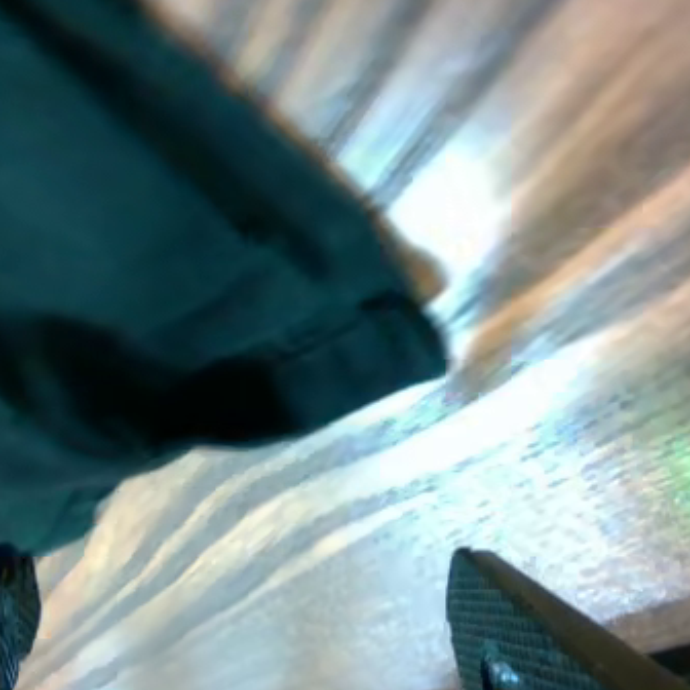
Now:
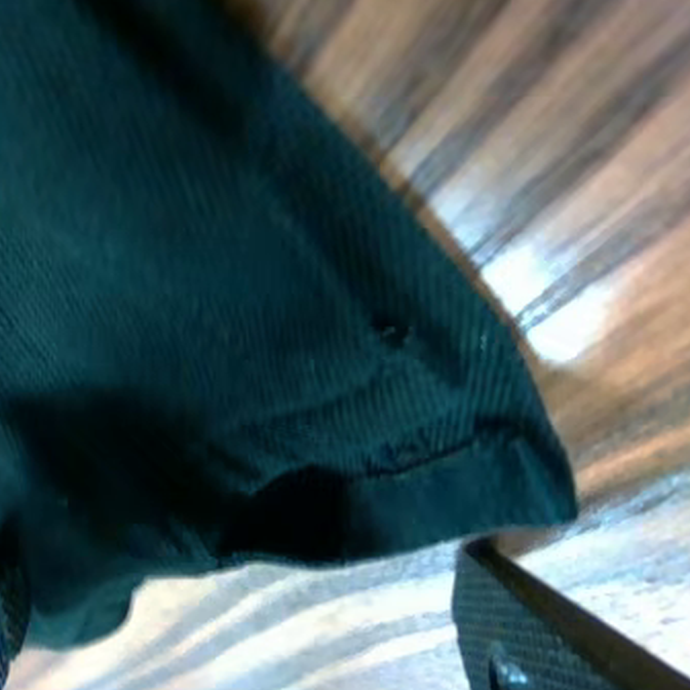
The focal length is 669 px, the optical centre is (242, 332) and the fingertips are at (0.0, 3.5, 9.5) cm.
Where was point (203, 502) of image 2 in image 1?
[132, 403]
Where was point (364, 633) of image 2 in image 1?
[307, 528]
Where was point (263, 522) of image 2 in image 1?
[187, 412]
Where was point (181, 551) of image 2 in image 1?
[123, 448]
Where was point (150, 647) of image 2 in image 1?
[127, 570]
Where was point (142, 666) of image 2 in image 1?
[124, 588]
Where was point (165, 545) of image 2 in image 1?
[108, 444]
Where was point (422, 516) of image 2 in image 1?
[325, 389]
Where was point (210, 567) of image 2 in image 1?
[148, 457]
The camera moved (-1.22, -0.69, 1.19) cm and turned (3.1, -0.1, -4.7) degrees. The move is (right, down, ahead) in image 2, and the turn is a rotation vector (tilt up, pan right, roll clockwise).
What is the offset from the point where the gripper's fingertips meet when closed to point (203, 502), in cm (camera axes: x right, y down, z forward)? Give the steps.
Same point in image 1: (132, 403)
Lens distortion: small
Corrected for the turn = (132, 403) rotated by (-3.1, 0.1, 4.7) degrees = (125, 430)
Disparity in x = 125 - 203 = -78 px
Pixels from centre = 125 - 242 = -117 px
Depth = (focal length × move right - pixels from centre × move ahead) / disparity = (669 × (-1.22) - (-117) × 1.19) / (-78) = (-816.18 - (-139.23)) / (-78) = -676.95 / (-78) = 8.7 cm
Right of the camera = (x - centre x) × depth / focal length = (203 - 242) × 8.7 / 669 = -0.5 cm
Down from the camera = (y - centre y) × depth / focal length = (502 - 332) × 8.7 / 669 = 2.2 cm
From the fingertips = (right, down, depth) - fingertips = (-0.5, 2.2, 8.7) - (0.0, 3.5, 9.5) = (-0.5, -1.3, -0.8) cm
Would closing now pinch that exact spot? maybe
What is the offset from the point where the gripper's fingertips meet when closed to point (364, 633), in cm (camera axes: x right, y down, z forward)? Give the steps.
Same point in image 1: (307, 528)
Lens distortion: small
Corrected for the turn = (307, 528) rotated by (-3.1, 0.1, 4.7) degrees = (291, 573)
Disparity in x = 291 - 364 = -73 px
Pixels from centre = 291 - 242 = 49 px
Depth = (focal length × move right - pixels from centre × move ahead) / disparity = (669 × (-1.22) - 49 × 1.19) / (-73) = (-816.18 - 58.31) / (-73) = -874.49 / (-73) = 12.0 cm
Right of the camera = (x - centre x) × depth / focal length = (364 - 242) × 12.0 / 669 = 2.2 cm
Down from the camera = (y - centre y) × depth / focal length = (633 - 332) × 12.0 / 669 = 5.4 cm
From the fingertips = (right, down, depth) - fingertips = (2.2, 5.4, 12.0) - (0.0, 3.5, 9.5) = (2.2, 1.9, 2.5) cm
Would closing now pinch that exact spot? no
